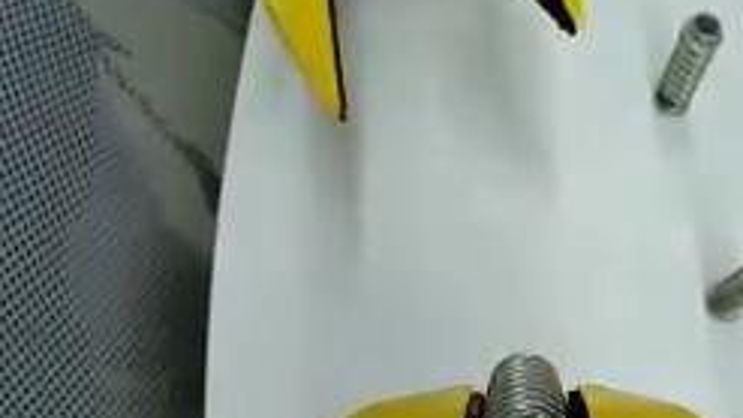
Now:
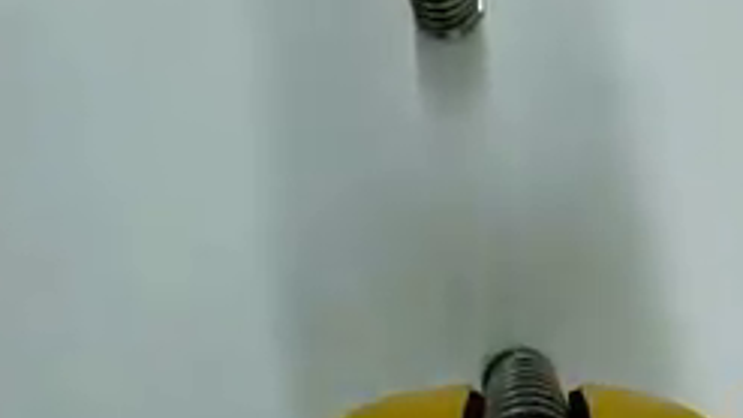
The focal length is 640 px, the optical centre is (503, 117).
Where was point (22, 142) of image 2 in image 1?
[403, 367]
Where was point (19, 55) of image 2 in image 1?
[396, 299]
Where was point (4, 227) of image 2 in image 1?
out of view
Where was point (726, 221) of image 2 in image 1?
out of view
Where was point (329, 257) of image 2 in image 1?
out of view
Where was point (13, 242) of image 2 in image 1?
out of view
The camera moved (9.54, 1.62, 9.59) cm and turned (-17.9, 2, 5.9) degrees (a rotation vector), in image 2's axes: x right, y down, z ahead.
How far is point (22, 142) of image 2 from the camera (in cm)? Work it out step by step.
Match in image 1: (403, 367)
Lens distortion: too large to triangulate
Estimated depth ≈ 14.1 cm
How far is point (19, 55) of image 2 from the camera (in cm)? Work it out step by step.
Match in image 1: (396, 299)
Lens distortion: too large to triangulate
Estimated depth ≈ 14.6 cm
